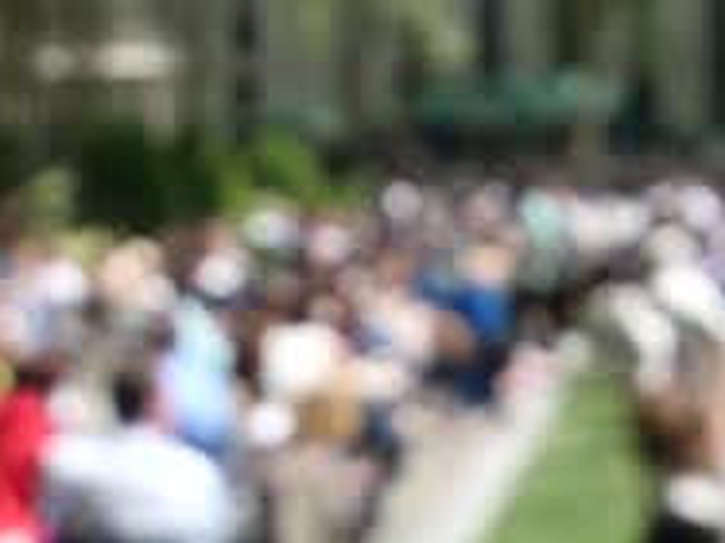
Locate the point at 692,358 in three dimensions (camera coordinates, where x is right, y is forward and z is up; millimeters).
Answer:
(1088, 18867, -288)

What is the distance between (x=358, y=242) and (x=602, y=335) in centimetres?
1018

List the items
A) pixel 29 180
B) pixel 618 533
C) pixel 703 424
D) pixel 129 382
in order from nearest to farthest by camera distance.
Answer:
1. pixel 703 424
2. pixel 129 382
3. pixel 618 533
4. pixel 29 180

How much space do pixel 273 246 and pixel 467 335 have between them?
854 cm

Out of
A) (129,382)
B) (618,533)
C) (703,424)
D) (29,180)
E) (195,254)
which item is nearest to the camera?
(703,424)

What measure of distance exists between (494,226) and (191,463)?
3061 centimetres

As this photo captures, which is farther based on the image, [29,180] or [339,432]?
[29,180]

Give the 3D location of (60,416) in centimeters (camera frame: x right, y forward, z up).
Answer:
(-101, 1906, -49)

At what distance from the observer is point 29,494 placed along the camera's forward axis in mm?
17341

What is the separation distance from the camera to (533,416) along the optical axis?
39740 mm

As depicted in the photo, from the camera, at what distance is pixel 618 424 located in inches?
1507

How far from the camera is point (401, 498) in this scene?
30.6 metres

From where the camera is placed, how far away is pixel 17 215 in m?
29.9

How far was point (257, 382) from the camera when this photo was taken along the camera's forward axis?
24921mm

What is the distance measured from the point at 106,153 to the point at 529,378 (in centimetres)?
2191

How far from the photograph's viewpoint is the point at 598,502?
99.2 feet

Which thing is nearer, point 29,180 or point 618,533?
point 618,533

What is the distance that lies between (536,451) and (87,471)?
1898cm

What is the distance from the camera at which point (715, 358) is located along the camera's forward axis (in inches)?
674

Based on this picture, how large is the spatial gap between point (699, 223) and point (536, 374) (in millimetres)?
8669

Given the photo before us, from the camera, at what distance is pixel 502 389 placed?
4042cm

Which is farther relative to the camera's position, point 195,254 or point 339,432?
point 195,254

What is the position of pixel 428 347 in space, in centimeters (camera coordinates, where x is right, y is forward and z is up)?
(40, 3496, -46)
